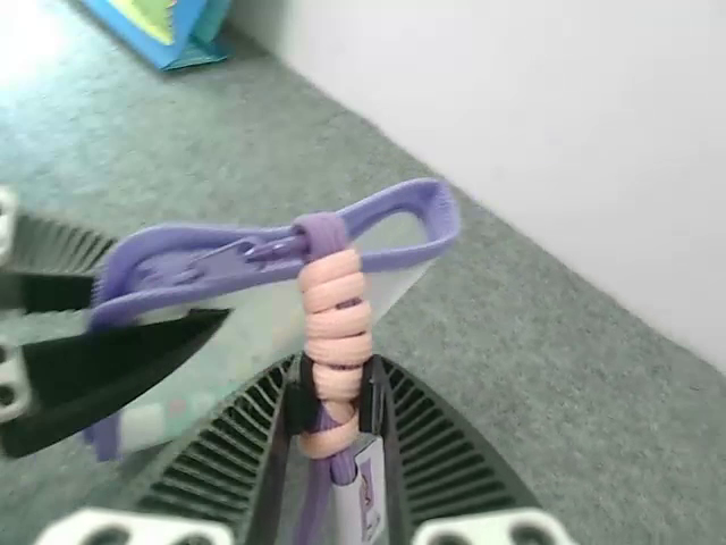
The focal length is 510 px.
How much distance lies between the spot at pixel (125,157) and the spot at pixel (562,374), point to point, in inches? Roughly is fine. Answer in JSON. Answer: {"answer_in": 16}
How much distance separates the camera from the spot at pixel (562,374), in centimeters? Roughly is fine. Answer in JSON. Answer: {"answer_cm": 42}
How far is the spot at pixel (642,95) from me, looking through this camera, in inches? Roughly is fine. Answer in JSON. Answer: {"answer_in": 16}
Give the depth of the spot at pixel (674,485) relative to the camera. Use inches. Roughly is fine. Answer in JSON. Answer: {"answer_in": 15}
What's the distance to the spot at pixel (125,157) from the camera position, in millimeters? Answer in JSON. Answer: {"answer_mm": 430}
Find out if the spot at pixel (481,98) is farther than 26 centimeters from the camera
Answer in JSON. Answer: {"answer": true}
